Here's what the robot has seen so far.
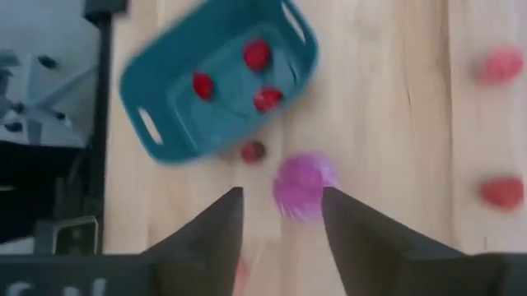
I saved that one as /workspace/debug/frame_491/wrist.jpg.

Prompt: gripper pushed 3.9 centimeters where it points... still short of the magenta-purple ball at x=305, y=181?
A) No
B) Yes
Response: B)

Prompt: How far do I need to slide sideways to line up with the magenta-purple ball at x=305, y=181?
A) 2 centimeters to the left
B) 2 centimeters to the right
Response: B)

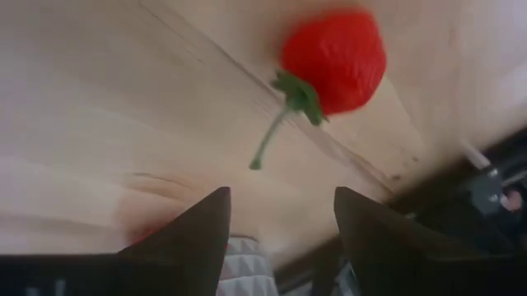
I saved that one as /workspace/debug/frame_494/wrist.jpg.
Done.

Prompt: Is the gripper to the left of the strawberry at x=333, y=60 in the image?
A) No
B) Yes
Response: B)

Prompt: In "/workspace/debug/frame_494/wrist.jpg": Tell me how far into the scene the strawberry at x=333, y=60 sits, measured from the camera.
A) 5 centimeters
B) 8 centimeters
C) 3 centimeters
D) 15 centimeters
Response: B)

